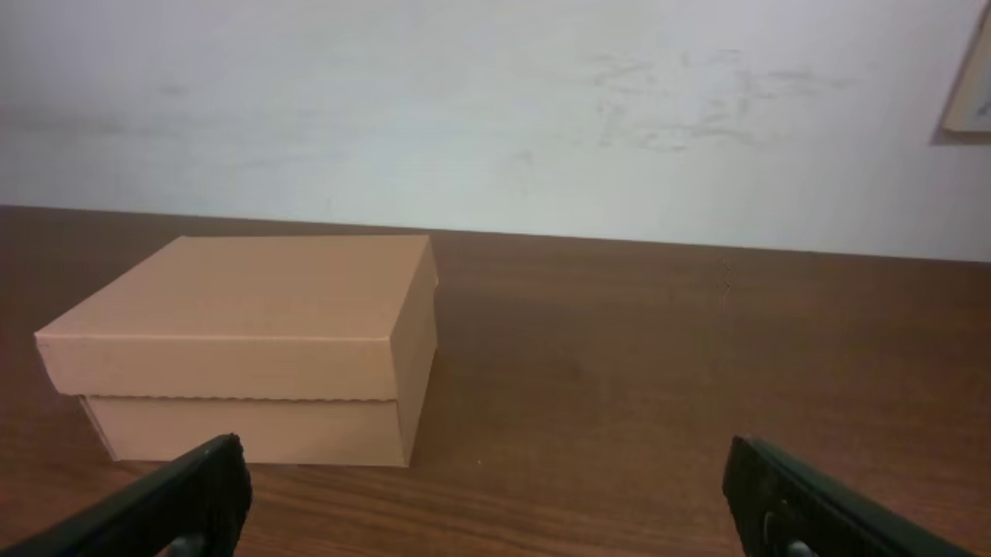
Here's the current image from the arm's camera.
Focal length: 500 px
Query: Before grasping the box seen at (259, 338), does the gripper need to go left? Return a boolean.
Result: true
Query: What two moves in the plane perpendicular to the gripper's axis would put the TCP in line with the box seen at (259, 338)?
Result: You'd move 123 millimetres left and 68 millimetres down.
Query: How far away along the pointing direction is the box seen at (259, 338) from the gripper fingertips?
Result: The box seen at (259, 338) is 154 millimetres ahead.
